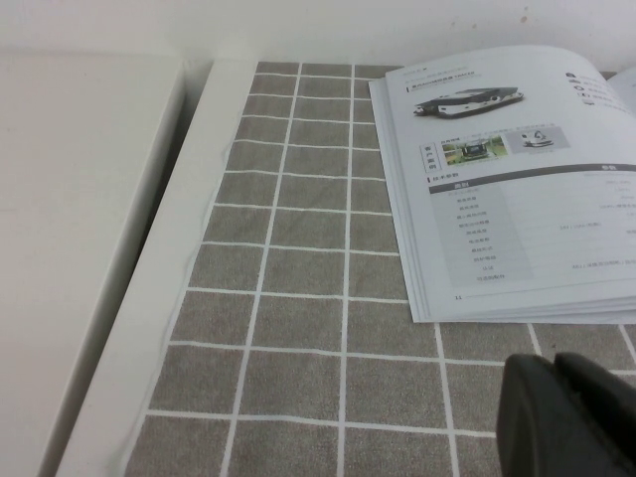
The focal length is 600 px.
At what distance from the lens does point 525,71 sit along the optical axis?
1.625ft

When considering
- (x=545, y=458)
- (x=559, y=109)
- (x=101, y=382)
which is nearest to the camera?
(x=545, y=458)

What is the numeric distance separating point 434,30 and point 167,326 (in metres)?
0.365

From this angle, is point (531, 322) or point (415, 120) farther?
point (415, 120)

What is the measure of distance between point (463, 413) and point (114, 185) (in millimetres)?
282

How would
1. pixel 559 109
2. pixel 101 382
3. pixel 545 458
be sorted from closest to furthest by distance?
pixel 545 458
pixel 101 382
pixel 559 109

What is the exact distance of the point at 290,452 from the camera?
27.6 centimetres

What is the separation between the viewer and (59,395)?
299 millimetres

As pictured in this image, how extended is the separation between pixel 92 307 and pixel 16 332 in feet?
0.132

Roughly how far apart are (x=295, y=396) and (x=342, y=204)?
161mm

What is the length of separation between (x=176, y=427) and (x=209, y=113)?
29.8cm

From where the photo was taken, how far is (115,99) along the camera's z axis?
52.1 cm

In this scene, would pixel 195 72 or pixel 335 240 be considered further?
pixel 195 72

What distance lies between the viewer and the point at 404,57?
0.557 metres

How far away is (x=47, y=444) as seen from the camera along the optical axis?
279 millimetres

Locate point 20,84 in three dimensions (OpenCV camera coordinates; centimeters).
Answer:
(-26.1, -14.4, 53.8)

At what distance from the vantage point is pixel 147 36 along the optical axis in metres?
0.556

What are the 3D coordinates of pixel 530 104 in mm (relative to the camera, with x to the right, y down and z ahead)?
(165, -108, 462)

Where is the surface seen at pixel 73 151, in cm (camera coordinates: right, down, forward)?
(-18.3, -7.2, 46.0)

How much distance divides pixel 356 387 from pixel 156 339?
110 mm

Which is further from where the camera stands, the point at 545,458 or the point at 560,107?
the point at 560,107

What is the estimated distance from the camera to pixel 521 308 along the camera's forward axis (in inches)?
13.29

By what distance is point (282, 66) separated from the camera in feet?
1.893
